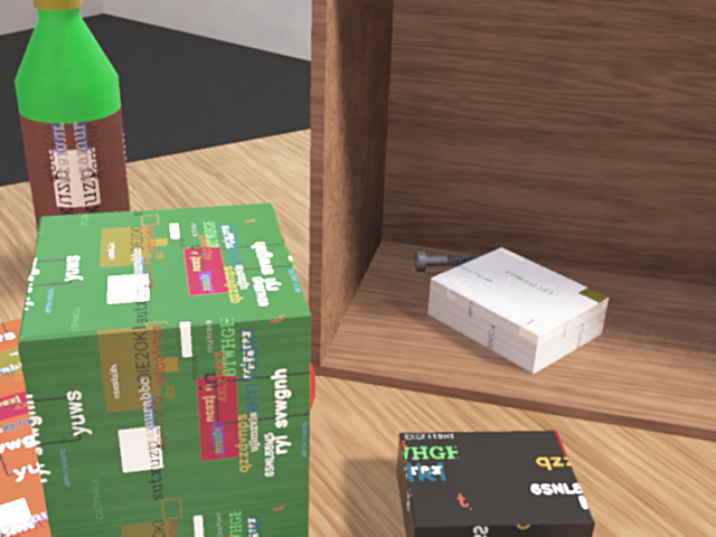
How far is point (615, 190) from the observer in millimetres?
635

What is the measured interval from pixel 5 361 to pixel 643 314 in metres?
0.412

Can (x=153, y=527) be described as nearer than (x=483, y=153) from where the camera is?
Yes

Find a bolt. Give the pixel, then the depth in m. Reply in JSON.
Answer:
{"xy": [440, 260], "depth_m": 0.651}

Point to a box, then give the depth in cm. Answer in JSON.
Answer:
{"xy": [489, 486], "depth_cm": 42.7}

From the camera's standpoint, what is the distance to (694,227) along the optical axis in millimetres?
634

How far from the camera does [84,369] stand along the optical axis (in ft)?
0.701

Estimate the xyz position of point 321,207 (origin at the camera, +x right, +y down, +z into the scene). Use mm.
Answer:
(-20, -34, 495)

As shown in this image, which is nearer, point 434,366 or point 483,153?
point 434,366

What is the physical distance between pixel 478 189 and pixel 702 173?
15.4 centimetres

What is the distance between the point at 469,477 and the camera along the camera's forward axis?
432 millimetres

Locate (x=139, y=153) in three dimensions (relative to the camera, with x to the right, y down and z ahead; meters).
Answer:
(-0.654, -0.343, 2.692)

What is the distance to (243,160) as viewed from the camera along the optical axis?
855mm

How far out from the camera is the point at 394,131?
65.3 cm

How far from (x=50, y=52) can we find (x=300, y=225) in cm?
24.3

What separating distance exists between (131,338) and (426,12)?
451 mm

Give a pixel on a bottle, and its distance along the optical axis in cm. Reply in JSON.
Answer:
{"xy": [71, 118], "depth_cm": 58.0}

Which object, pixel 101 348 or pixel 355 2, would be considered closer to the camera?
pixel 101 348

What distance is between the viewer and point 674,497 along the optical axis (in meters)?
0.465

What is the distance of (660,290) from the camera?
643 mm
